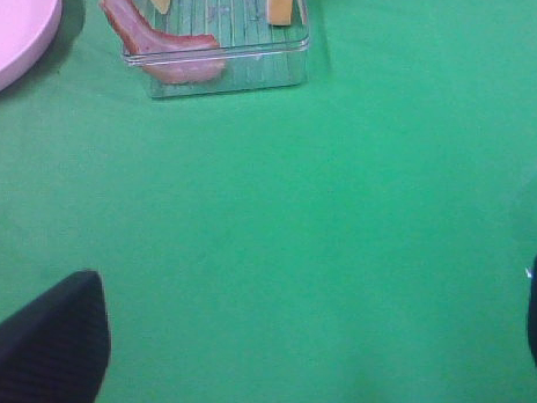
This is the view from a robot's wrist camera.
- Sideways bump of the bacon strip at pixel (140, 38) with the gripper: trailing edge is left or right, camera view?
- Right
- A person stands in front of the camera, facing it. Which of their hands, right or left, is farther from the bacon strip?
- Left
